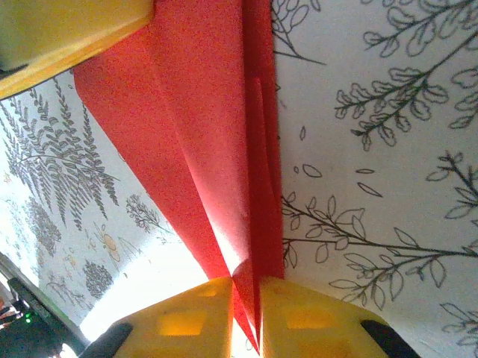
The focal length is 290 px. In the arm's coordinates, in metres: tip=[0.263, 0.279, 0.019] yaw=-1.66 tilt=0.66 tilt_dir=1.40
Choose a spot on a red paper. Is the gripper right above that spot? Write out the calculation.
Red paper: pixel (181, 93)
Going straight down, the gripper lands at: (246, 288)
Gap right in the image ≈ -0.021 m
Gap up in the image ≈ 0.060 m
Image right, in the arm's axes = (cos(yaw), sin(yaw)) = (cos(-1.66), sin(-1.66)) = (-0.089, -0.996)
Image up, in the arm's axes = (-sin(yaw), cos(yaw)) = (0.996, -0.089)
Move = gap right × image right + gap up × image up = -0.021 × (-0.089, -0.996) + 0.060 × (0.996, -0.089) = (0.062, 0.016) m
Goal = tip + move = (0.263, 0.279) + (0.062, 0.016) = (0.325, 0.295) m
Distance to move = √(0.062² + 0.016²) = 0.064 m
Lined up (within 0.02 m)? 0.064 ≥ 0.02, so no
